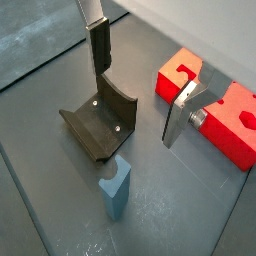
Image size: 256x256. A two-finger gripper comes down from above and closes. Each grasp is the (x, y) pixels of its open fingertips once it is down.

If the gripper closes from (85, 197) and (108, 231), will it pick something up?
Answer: No

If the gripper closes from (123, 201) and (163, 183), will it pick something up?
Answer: No

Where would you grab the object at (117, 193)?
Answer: [[106, 177], [129, 200]]

